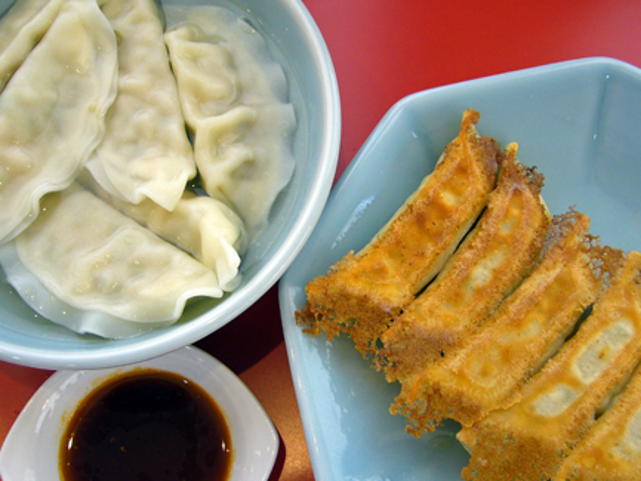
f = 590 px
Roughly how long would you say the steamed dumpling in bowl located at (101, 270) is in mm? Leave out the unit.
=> 71
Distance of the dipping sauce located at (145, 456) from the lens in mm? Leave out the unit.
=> 217
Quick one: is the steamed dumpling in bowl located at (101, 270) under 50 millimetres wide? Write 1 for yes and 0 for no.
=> 1
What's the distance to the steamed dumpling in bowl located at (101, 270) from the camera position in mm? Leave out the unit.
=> 189
